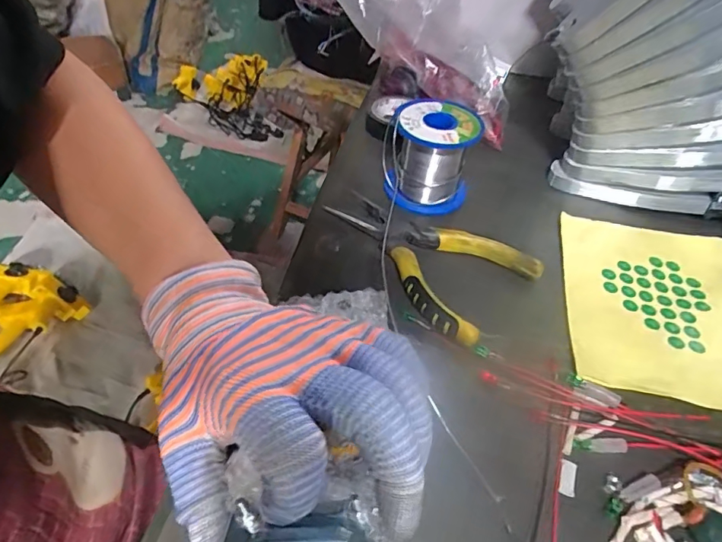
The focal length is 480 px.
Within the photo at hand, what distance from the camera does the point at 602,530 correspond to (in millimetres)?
220

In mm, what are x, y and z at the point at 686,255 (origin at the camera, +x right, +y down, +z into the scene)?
(245, -12, 359)

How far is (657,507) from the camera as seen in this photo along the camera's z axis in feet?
0.741

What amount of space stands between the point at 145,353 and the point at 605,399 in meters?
1.084

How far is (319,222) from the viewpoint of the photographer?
35.7 cm

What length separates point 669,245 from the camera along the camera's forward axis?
364 mm

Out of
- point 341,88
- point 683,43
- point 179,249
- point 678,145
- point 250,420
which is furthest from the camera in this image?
point 341,88

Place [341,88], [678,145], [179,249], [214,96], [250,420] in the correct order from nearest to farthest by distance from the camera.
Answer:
[250,420], [179,249], [678,145], [341,88], [214,96]

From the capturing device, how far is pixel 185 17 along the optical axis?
2025mm

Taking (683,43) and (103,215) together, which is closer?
(103,215)

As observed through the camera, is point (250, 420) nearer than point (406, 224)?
Yes

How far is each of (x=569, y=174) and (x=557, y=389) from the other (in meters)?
0.210

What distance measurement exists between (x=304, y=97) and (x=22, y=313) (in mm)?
835

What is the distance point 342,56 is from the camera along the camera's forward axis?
3.295 feet

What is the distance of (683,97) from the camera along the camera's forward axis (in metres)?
0.332

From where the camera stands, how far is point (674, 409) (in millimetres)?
264

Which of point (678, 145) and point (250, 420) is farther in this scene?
point (678, 145)

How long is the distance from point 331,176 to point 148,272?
0.194m

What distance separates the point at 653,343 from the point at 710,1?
20.9 centimetres

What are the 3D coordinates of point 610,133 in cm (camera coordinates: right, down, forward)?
(19.1, -10.5, 36.6)

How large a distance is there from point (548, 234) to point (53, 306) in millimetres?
1166

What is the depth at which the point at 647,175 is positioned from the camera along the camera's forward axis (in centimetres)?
37.7

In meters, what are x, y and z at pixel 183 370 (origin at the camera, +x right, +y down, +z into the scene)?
(-0.077, 0.043, 0.208)
